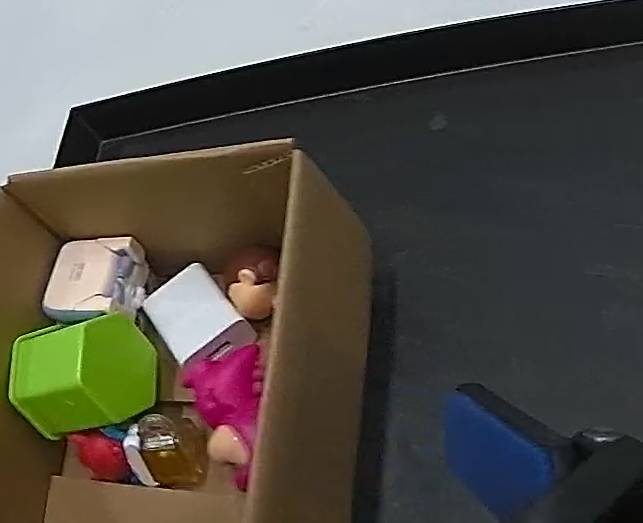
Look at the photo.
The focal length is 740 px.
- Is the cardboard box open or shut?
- Open
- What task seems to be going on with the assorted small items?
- Packing or unpacking a box
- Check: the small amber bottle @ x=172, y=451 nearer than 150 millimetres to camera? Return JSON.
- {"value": false}
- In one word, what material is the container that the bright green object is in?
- Cardboard
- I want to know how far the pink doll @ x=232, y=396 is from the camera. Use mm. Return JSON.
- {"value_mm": 299}
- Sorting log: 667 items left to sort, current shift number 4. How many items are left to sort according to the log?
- 667 items
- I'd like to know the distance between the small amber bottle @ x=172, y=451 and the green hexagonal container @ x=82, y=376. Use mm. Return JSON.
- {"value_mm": 50}
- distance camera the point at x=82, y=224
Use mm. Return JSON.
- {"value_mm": 338}
